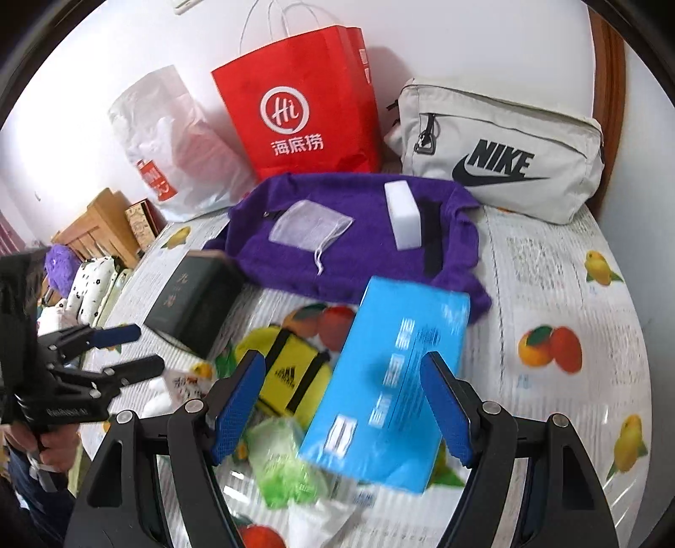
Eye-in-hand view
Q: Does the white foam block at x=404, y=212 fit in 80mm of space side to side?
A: Yes
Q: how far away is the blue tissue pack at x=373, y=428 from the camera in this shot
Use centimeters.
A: 14.5cm
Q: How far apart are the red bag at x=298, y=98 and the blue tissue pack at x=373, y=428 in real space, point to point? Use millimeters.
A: 410mm
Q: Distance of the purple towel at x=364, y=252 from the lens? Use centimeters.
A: 31.6cm
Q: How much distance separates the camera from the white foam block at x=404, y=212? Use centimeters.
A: 27.1cm
